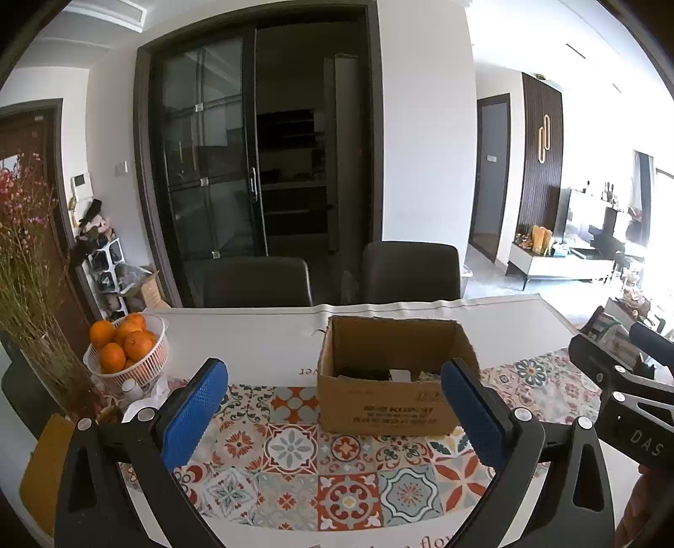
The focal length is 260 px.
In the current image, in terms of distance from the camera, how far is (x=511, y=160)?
2143mm

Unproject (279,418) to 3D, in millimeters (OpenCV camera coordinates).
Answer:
(-101, 245, 431)

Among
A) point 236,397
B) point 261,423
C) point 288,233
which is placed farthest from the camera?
point 288,233

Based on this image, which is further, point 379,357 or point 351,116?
point 351,116

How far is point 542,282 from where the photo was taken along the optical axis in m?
2.232

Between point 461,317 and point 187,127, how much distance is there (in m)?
1.802

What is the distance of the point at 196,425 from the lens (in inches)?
3.10

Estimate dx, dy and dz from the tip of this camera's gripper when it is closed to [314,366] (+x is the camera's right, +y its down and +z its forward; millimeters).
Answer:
(-44, 142, 424)

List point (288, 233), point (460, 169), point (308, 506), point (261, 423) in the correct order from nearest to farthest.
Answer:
point (308, 506)
point (261, 423)
point (460, 169)
point (288, 233)

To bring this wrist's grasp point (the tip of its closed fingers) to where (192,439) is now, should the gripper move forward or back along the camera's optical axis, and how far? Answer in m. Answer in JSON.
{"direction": "back", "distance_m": 0.056}

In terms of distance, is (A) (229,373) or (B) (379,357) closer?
(B) (379,357)

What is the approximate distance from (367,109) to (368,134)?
0.161 metres

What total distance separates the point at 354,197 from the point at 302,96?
2110 millimetres

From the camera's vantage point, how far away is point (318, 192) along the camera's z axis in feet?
10.546

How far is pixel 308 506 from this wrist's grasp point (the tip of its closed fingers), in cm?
33.0

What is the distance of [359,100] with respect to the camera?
131.4cm

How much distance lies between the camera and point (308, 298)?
0.792 metres

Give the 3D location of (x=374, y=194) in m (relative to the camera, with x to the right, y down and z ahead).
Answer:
(0.230, -0.525, 1.409)

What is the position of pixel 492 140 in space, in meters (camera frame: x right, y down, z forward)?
(2.204, -2.035, 2.690)

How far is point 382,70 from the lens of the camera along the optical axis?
1043mm

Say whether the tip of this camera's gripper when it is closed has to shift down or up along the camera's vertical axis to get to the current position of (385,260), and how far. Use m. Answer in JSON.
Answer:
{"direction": "up", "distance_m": 0.127}

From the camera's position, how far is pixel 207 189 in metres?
1.457

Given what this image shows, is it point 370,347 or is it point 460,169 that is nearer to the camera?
point 370,347

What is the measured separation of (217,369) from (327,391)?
0.265 metres

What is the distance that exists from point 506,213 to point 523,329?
8.293 feet

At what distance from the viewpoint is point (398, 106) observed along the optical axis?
1.153 meters

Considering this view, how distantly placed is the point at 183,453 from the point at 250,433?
40.4cm
